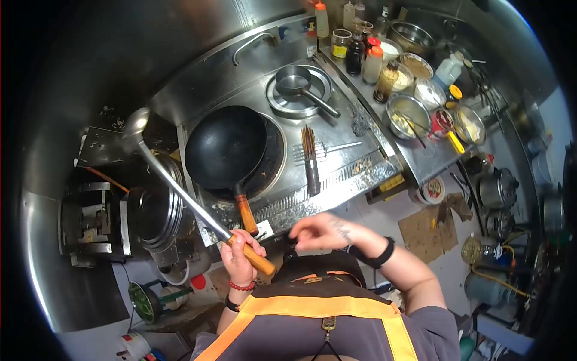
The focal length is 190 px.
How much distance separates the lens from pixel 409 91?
0.67m

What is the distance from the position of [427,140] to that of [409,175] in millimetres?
181

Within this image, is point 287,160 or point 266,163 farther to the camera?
point 287,160

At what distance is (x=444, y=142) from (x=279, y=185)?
76.9cm

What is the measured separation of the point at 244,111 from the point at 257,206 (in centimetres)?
39.5

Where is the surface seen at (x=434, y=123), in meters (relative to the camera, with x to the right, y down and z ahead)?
(0.540, -0.249, 0.538)

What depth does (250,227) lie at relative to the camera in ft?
1.66

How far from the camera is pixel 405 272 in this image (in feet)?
0.95

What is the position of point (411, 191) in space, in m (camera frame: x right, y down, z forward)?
(0.983, 0.032, 1.343)

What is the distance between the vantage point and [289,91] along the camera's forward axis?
74.7cm

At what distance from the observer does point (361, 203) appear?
144.2cm

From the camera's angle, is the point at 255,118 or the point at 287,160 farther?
the point at 287,160

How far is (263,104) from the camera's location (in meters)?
0.86

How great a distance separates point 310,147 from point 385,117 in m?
0.34

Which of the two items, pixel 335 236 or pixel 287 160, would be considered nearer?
pixel 335 236

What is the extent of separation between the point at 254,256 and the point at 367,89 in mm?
787

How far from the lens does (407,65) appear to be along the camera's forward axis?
2.056 feet

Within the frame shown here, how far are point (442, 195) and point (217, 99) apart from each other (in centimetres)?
166.9

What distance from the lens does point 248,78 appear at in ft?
2.82

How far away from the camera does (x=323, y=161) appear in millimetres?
751

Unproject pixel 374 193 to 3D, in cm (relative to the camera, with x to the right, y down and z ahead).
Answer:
(56.9, 4.1, 124.3)
